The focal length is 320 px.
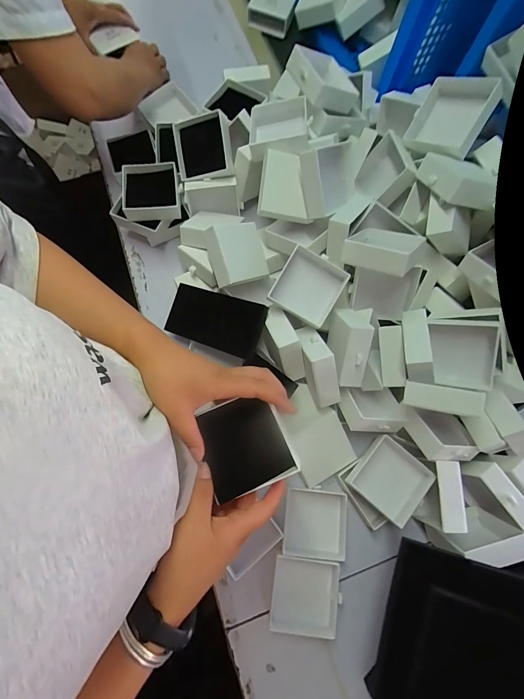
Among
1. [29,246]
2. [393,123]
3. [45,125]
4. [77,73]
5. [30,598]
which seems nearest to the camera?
[30,598]

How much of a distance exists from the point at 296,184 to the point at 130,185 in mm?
295

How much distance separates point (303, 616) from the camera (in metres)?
0.443

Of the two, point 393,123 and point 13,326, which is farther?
point 393,123

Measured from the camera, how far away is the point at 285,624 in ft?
1.439

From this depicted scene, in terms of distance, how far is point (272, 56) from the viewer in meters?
0.882

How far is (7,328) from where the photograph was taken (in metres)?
0.170

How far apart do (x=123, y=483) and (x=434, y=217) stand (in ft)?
1.575

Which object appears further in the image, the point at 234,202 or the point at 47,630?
the point at 234,202

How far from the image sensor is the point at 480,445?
1.462ft

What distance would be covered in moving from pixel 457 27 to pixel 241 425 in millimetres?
848

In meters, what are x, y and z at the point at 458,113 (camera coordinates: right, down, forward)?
(0.283, -0.341, 0.458)

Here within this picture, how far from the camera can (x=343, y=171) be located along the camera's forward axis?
0.507m

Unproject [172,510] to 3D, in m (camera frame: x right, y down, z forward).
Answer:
(-0.069, 0.125, 0.246)

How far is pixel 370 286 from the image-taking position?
1.737 feet

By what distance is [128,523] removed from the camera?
0.658 feet

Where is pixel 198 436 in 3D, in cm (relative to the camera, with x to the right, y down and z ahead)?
(-6.0, 8.1, 29.5)

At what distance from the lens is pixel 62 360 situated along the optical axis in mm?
184

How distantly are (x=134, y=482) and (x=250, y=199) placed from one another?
1.836ft

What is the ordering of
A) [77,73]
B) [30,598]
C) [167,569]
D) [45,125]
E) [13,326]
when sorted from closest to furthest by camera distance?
[30,598]
[13,326]
[167,569]
[77,73]
[45,125]

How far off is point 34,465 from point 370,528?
1.539 feet

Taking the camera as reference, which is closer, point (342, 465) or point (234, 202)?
point (342, 465)

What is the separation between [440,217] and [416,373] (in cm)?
21.4
